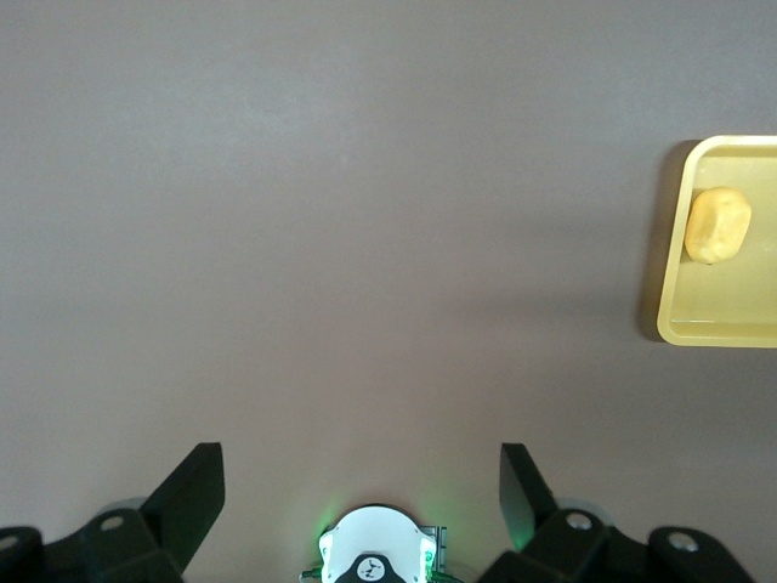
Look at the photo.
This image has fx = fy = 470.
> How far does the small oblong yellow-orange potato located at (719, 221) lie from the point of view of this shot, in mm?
The camera is 553 millimetres from the small oblong yellow-orange potato located at (719, 221).
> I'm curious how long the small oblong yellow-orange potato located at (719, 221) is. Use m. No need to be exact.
0.09 metres end to end.
